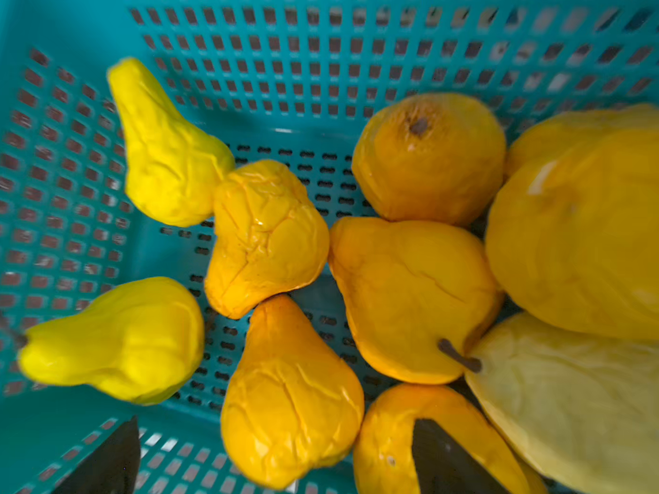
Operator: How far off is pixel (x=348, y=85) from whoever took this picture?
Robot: Pixel (x=348, y=85) sits about 18.6 cm away.
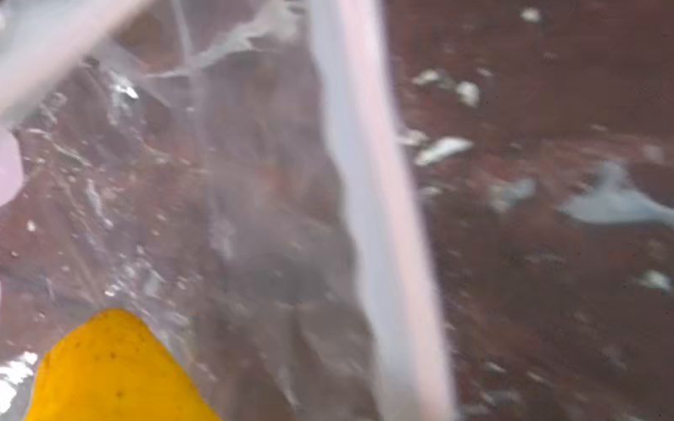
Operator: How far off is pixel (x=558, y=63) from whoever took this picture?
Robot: Pixel (x=558, y=63) sits about 16.6 cm away.
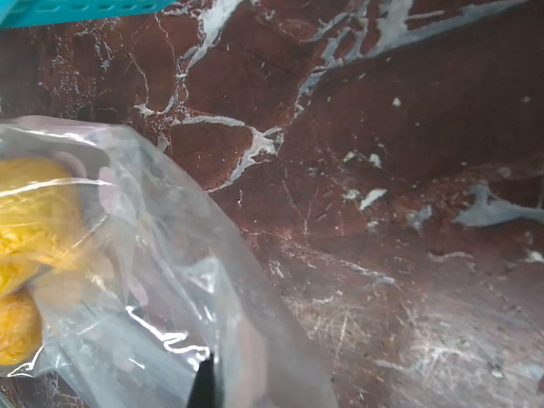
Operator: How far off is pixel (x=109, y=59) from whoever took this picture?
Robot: Pixel (x=109, y=59) sits about 21.3 cm away.
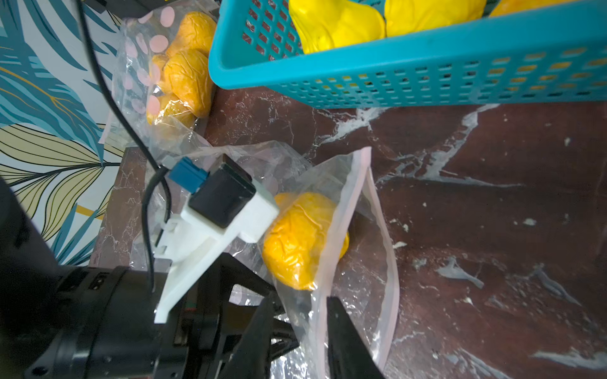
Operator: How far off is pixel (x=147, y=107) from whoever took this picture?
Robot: Pixel (x=147, y=107) sits about 32.4 cm away.
